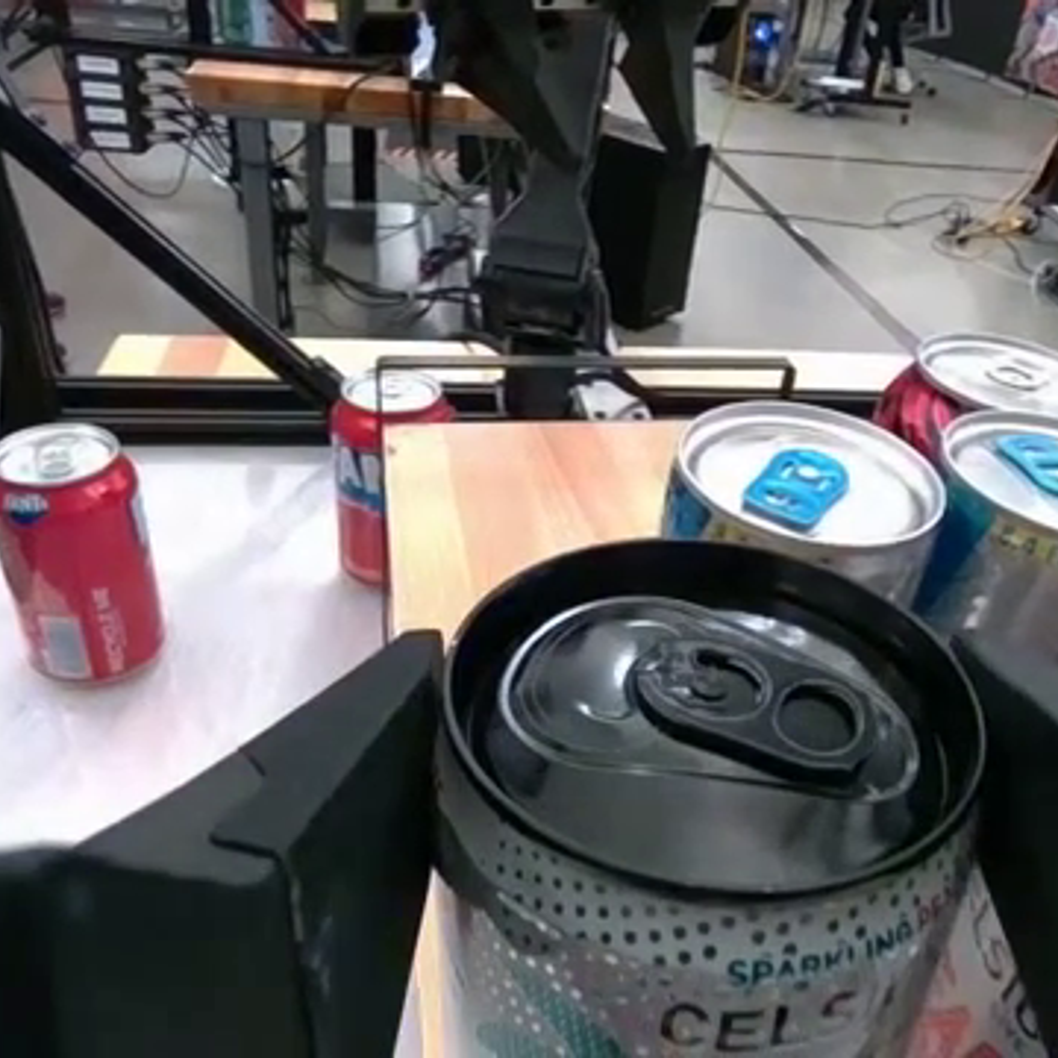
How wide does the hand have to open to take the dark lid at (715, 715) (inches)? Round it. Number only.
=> 2
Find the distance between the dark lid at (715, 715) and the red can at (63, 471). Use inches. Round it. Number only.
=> 17
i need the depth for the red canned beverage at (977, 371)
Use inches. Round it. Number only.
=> 11
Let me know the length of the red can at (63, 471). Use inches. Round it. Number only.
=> 5
